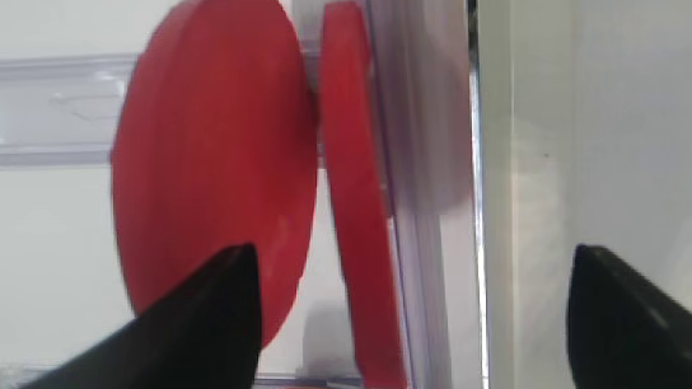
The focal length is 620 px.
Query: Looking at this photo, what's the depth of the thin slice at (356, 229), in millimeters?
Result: The range from the camera to the thin slice at (356, 229) is 105 millimeters.
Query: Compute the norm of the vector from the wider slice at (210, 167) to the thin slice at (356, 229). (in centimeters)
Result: The thin slice at (356, 229) lies at a distance from the wider slice at (210, 167) of about 2.9 centimeters.
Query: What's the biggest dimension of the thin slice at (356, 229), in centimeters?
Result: Based on the photo, the length of the thin slice at (356, 229) is estimated at 7.7 centimeters.
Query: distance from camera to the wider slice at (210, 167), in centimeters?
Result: From the lens, the wider slice at (210, 167) is about 11.2 centimeters away.
